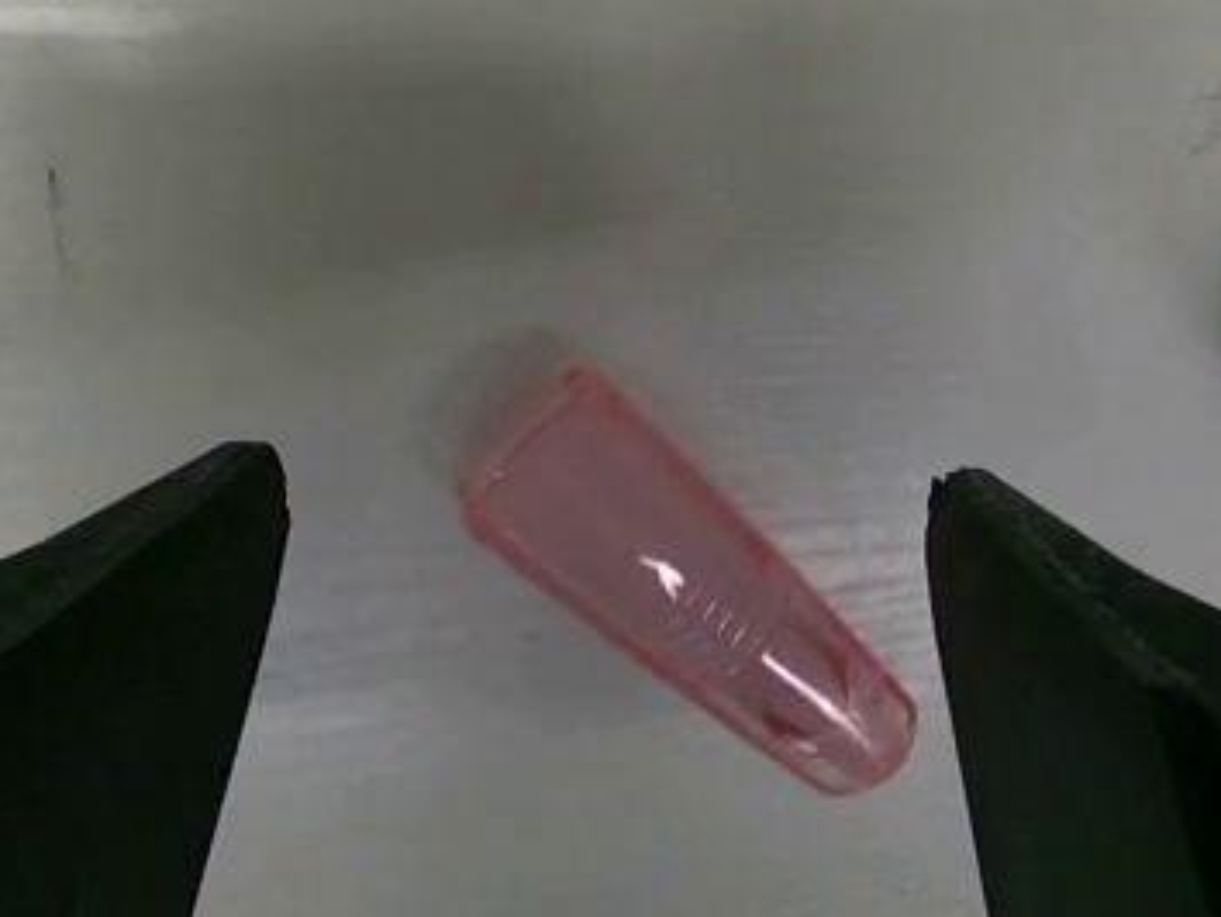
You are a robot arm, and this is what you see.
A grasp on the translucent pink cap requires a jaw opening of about 25 mm.
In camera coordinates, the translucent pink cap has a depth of 180 mm.
